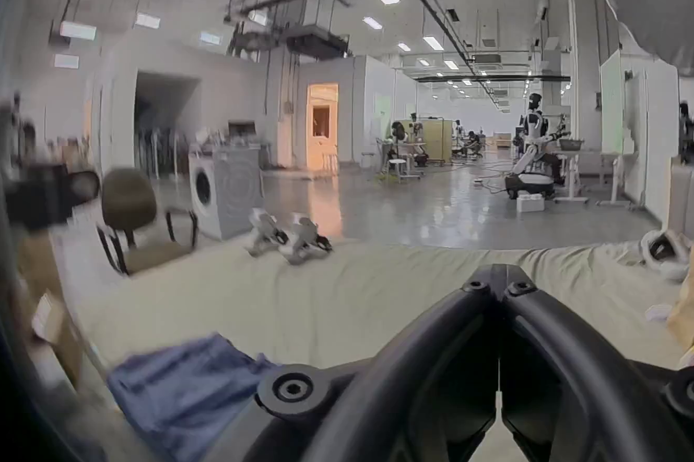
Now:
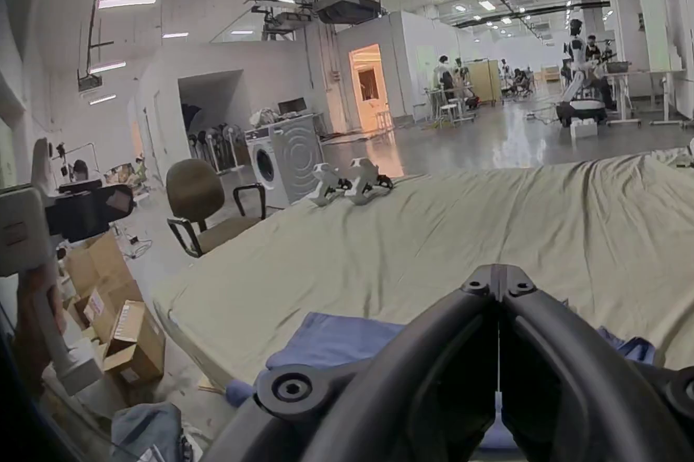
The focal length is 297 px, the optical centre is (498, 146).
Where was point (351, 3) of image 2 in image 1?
[320, 38]
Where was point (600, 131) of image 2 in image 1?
[547, 207]
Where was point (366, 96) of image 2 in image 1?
[316, 133]
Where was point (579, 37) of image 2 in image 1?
[537, 111]
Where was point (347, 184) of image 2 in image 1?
[283, 237]
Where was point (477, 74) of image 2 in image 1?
[430, 132]
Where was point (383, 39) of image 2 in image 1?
[343, 79]
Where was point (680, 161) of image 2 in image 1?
[630, 258]
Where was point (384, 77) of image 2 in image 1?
[338, 118]
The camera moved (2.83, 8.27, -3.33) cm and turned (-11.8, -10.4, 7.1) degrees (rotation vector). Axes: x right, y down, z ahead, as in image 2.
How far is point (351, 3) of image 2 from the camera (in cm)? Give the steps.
Match in image 1: (320, 38)
Lens distortion: too large to triangulate
Depth by eye ≈ 594.9 cm
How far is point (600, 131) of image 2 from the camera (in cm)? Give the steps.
Match in image 1: (547, 207)
Lens distortion: small
Without the rotation = (547, 207) rotated by (11.8, 10.4, -7.1) degrees = (607, 136)
Parallax in x = 607 - 600 = 7 px, too small to triangulate
Depth by eye ≈ 378.1 cm
